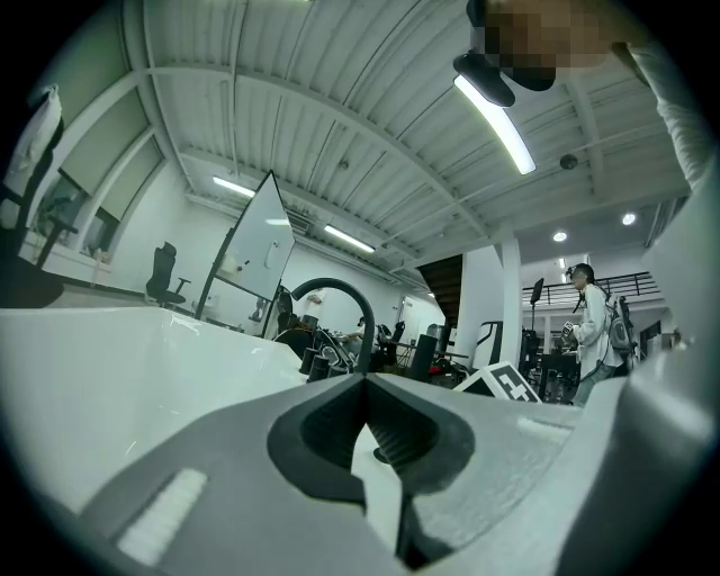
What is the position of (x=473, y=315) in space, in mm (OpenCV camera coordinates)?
(1918, 473, 2625)

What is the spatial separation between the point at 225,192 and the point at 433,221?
4.302 m

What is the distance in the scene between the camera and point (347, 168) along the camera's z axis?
2095 mm

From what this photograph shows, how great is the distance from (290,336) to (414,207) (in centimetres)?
256.9

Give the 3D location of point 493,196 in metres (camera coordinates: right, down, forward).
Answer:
(1.804, -1.271, 1.829)

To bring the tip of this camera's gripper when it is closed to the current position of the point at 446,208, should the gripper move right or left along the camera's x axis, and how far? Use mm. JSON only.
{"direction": "right", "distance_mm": 1159}

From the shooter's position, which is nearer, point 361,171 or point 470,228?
point 361,171

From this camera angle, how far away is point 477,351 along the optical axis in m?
2.364

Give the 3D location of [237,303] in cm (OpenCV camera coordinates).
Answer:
(-253.8, 30.4, 301.8)

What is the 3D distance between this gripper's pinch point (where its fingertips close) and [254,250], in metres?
1.399

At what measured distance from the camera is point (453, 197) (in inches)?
76.17

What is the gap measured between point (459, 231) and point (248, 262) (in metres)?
3.189

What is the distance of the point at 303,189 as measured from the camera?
2.661 metres

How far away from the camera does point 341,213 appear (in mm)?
2979

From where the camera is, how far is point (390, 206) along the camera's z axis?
8.769ft

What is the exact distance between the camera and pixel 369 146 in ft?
5.670

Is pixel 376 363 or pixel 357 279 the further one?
pixel 357 279

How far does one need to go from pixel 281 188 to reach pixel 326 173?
33.86 inches

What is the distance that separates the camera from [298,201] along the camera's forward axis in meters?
2.971

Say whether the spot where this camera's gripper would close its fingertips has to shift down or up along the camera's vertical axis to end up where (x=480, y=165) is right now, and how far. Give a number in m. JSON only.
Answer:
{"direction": "up", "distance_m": 1.510}

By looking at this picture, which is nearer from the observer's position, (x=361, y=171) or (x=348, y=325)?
(x=361, y=171)

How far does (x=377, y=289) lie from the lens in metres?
4.816

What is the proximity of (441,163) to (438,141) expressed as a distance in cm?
30.6

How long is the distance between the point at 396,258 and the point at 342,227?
156.0cm

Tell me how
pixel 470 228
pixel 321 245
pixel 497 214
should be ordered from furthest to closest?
pixel 321 245
pixel 470 228
pixel 497 214

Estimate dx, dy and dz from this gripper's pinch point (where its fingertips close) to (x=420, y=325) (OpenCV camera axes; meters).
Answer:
(1.692, 1.046, 4.671)

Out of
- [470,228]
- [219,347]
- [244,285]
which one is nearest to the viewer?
[219,347]
